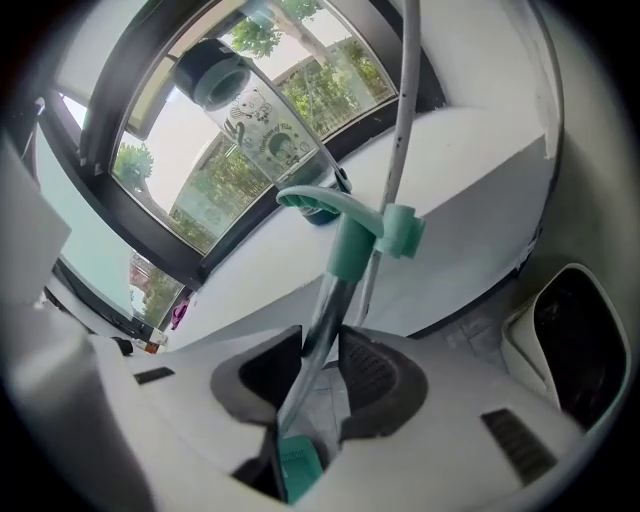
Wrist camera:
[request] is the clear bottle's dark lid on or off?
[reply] The lid is on.
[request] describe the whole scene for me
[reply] A pale gripper with dark pads is around a metal rod topped with a teal fitting, and a whitish tube or cable runs up beside it. Behind it, a clear bottle with printed cartoon artwork stands on a white ledge by dark-framed windows, with trees and greenery outside. A white bin-like container with a dark inside is on the right.
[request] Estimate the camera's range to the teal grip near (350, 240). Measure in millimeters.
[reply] 79 mm
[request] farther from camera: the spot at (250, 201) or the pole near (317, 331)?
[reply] The spot at (250, 201)
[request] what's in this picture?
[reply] A fisheye view of a gripper around a metal rod with a teal fitting, with a clear bottle on a white ledge by a window.
